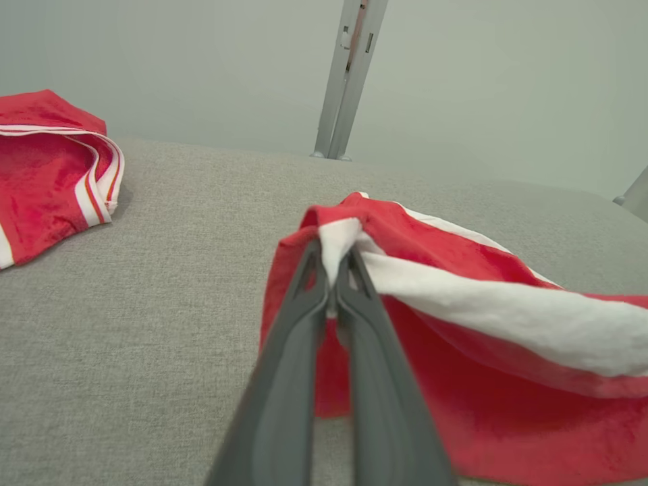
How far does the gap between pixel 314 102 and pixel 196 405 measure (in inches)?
24.96

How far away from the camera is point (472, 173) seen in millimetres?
875

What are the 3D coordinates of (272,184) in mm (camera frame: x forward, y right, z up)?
(362, -57, 65)

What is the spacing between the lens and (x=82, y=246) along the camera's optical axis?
242 millimetres

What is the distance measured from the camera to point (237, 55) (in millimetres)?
598

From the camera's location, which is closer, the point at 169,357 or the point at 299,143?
the point at 169,357

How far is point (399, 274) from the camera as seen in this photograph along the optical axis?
0.113 meters

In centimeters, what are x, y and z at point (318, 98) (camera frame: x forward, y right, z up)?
(68.0, -1.0, 30.4)

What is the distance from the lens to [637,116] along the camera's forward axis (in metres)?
0.847

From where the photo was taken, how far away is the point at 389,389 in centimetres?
6.2

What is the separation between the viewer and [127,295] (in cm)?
22.1

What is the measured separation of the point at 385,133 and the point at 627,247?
0.495 meters

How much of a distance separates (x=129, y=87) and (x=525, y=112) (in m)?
0.879

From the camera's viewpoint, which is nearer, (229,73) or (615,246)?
(615,246)

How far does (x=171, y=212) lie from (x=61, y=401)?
165 millimetres

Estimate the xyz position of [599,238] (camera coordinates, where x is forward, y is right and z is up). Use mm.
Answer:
(443, 377, 6)

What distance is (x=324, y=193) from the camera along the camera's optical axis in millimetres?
369

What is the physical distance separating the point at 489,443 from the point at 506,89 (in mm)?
790

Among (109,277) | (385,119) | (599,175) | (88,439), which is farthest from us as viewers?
(599,175)

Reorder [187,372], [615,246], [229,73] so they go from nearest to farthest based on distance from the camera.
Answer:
1. [187,372]
2. [615,246]
3. [229,73]

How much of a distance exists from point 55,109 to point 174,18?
397mm

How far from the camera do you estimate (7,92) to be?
56.2cm

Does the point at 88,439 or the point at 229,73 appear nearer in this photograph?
the point at 88,439
